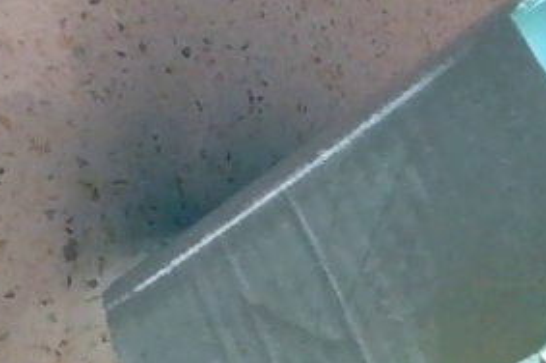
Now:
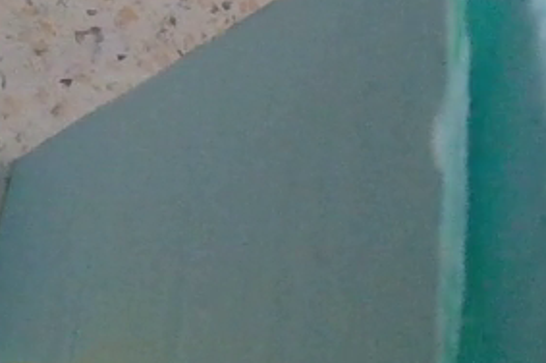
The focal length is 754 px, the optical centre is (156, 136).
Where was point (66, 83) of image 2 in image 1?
out of view
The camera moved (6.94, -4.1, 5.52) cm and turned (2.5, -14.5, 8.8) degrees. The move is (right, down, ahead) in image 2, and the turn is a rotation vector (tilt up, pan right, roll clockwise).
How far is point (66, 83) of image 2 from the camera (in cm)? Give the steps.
In image 1: out of view, so can't triangulate
Estimated depth ≈ 14.4 cm
